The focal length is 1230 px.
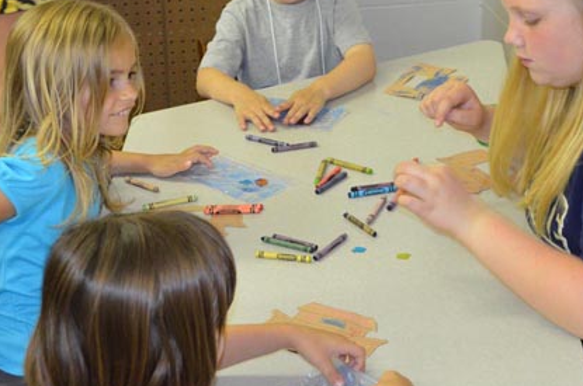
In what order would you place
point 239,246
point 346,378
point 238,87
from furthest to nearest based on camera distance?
point 238,87, point 239,246, point 346,378

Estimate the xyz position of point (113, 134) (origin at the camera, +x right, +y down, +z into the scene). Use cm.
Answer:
(-30, -10, 210)

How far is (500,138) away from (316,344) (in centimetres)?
59

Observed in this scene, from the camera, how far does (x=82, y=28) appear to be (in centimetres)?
201

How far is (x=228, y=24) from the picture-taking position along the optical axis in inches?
112

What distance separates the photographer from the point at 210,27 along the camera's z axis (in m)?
3.88

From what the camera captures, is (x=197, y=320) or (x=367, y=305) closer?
(x=197, y=320)

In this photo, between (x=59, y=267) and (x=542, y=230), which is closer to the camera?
(x=59, y=267)

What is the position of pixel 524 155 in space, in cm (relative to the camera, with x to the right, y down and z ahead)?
(39, -6, 204)

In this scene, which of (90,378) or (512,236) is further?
(512,236)

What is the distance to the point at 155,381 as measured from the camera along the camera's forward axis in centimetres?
137

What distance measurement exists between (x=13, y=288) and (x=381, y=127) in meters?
0.78

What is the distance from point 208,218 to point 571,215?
61 centimetres

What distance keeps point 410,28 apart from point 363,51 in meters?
1.64

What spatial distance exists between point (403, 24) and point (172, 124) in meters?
1.99

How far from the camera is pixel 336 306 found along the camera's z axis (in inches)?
70.6

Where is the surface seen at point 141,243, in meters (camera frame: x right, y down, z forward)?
(-0.17, 0.06, 1.39)

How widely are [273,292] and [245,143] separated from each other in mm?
569

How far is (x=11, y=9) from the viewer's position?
2.93m

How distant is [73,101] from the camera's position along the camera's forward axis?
201 centimetres

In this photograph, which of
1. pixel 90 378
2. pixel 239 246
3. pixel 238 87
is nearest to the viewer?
pixel 90 378

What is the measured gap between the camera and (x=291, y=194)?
7.02 ft

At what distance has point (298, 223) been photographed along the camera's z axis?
204 centimetres
